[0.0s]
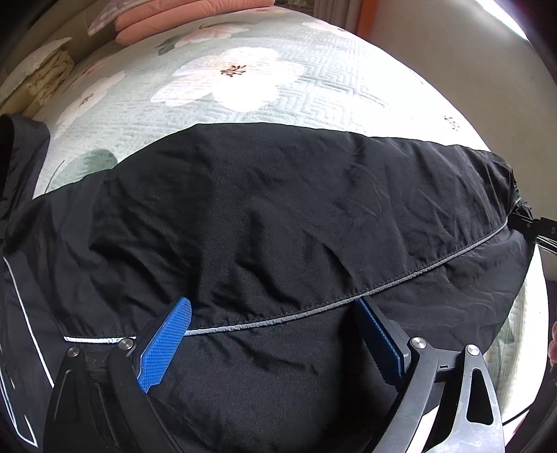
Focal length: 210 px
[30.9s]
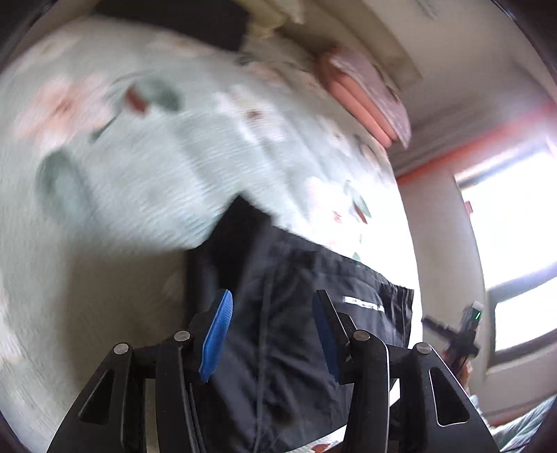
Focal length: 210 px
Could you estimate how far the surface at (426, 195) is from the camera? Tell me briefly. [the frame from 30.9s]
About 1.51 m from the camera.
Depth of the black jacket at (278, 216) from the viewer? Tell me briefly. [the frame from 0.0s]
Approximately 0.13 m.
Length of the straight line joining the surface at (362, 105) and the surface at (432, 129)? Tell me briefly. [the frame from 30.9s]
roughly 1.10 m
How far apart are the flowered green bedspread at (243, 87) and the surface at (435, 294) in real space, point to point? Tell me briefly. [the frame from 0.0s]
Roughly 0.28 m.
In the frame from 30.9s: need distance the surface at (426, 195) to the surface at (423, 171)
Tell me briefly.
It's about 0.21 m.
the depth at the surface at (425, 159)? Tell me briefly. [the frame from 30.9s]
Roughly 1.45 m.
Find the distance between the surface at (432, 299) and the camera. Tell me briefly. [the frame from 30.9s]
Roughly 1.28 m from the viewpoint.
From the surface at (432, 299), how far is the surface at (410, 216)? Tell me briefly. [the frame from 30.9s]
The distance is about 0.74 m.
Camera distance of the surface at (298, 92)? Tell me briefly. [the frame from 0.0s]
0.21 m.
